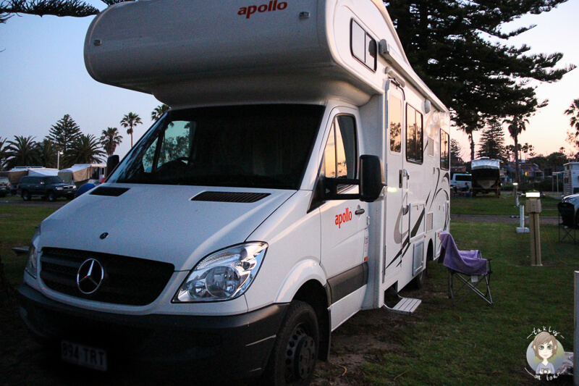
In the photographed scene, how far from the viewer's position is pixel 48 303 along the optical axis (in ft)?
10.2

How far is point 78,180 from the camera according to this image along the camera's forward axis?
43.0 meters

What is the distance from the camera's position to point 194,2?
13.3 ft

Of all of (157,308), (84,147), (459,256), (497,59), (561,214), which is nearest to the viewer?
(157,308)

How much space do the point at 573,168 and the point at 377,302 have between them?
3115 cm

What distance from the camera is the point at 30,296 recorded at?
10.7 ft

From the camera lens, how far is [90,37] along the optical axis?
4.42 metres

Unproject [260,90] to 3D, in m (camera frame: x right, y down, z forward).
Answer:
(-0.25, -0.86, 4.13)

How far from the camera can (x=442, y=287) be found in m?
7.66

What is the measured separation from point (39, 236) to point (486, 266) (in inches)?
207

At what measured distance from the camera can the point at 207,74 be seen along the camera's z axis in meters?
4.07

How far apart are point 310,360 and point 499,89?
794 inches

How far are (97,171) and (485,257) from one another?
39225 millimetres

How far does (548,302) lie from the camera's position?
260 inches

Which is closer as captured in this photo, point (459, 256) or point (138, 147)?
point (138, 147)

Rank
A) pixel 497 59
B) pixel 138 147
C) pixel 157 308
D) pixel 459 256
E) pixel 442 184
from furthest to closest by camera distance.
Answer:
1. pixel 497 59
2. pixel 442 184
3. pixel 459 256
4. pixel 138 147
5. pixel 157 308

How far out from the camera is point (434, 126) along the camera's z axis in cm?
766

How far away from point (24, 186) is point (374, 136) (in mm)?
34206

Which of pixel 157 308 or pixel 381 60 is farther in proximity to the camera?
pixel 381 60

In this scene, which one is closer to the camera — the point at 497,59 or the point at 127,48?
the point at 127,48

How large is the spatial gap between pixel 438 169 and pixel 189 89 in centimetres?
499

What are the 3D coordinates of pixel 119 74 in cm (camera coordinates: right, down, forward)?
(-151, -105, 436)

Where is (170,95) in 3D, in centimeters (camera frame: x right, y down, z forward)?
(-109, -89, 450)
